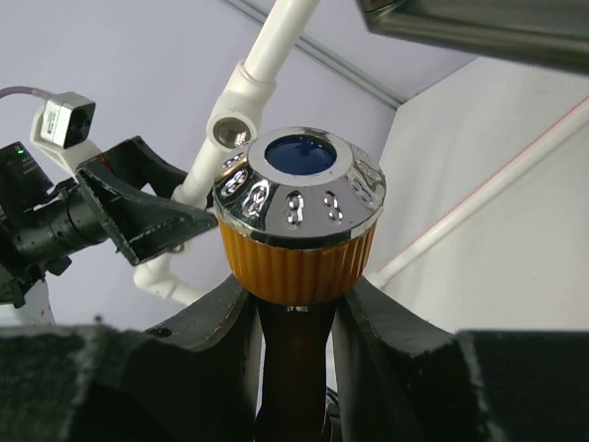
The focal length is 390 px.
Q: What's the straight distance from the open round socket at (231, 129) over to the spot at (527, 152), in cm? Roughly is fine. Just the number.
A: 44
Q: distance from the spot at (185, 24) to the spot at (185, 6), in cm? Roughly is fine. Just the number.
A: 5
Q: Could you figure out which of the open round socket at (231, 129) and the spot at (527, 152) is farther away?
A: spot at (527, 152)
